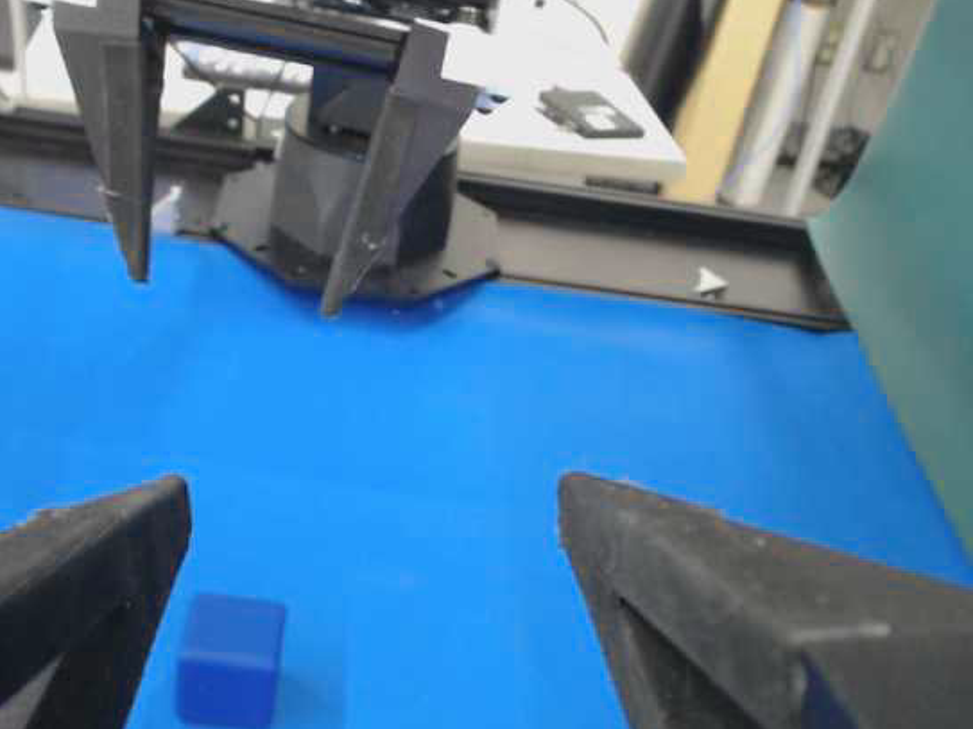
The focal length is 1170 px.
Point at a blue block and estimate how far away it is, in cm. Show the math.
Position in the image: (233, 636)
Endpoints: (221, 725), (237, 599)
Apparent size = √((237 - 221)² + (725 - 599)²) = 127 px
Actual size ≈ 5.2 cm
Depth = focal length × actual size / apparent size = 1170 × 5.2 / 127 = 47.9 cm
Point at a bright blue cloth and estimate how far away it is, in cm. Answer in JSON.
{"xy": [373, 457], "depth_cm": 64.0}
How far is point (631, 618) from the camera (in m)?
0.132
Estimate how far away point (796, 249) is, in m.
0.942
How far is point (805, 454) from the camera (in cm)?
71.1
